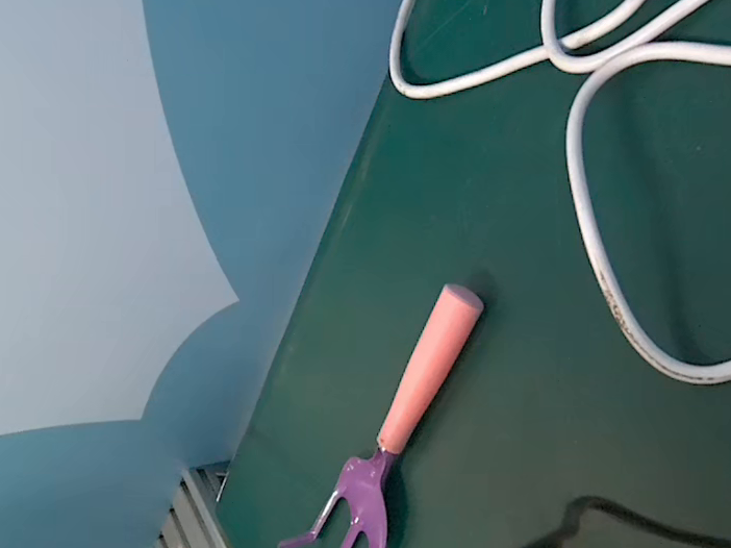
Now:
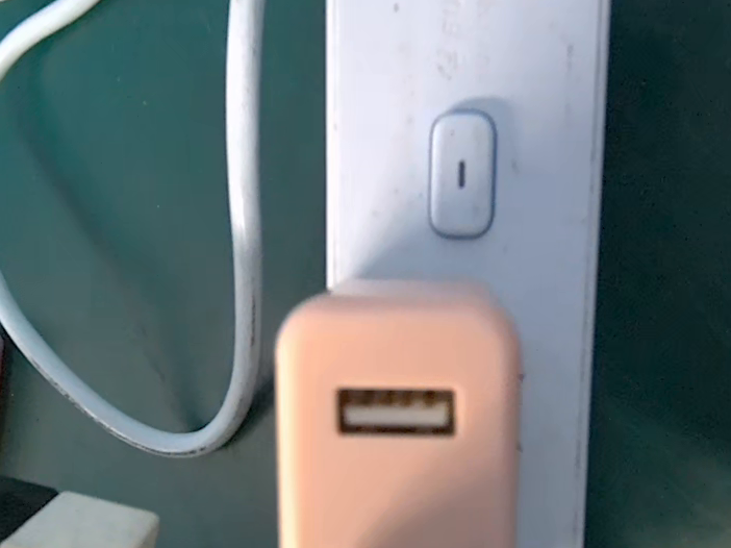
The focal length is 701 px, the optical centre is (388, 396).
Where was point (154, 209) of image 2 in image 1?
[708, 215]
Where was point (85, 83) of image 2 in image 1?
[653, 130]
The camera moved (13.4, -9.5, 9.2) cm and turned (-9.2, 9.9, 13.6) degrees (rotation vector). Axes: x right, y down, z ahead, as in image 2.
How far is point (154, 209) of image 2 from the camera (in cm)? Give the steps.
Match in image 1: (708, 215)
Lens distortion: small, but non-square pixels can throw off triangulation
Estimated depth ≈ 21.9 cm
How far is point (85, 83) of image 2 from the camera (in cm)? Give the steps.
Match in image 1: (653, 130)
Lens distortion: small, but non-square pixels can throw off triangulation
Estimated depth ≈ 23.5 cm
